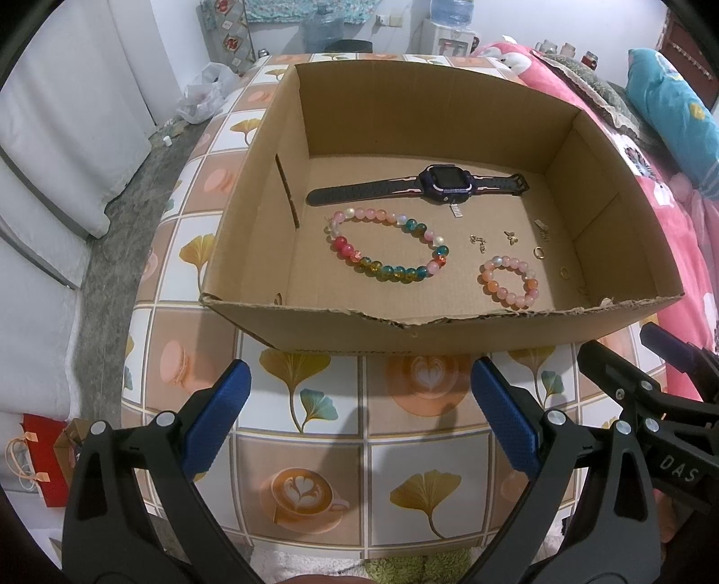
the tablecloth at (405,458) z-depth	0.17 m
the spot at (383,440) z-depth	0.17 m
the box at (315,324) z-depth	0.11 m
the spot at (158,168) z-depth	0.94 m
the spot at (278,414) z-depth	0.18 m
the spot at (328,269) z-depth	0.22 m
